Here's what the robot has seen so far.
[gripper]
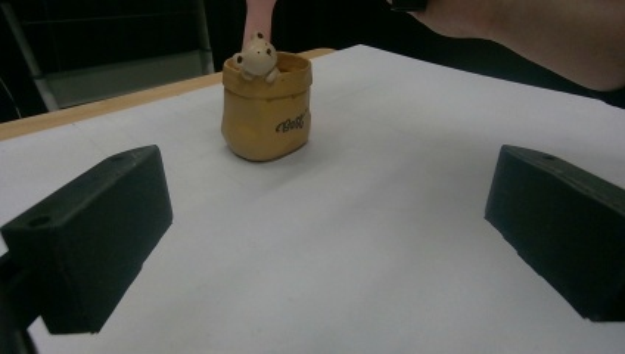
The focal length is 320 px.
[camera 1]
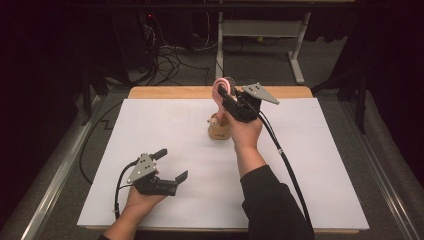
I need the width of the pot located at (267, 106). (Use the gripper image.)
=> Probably around 74 mm.
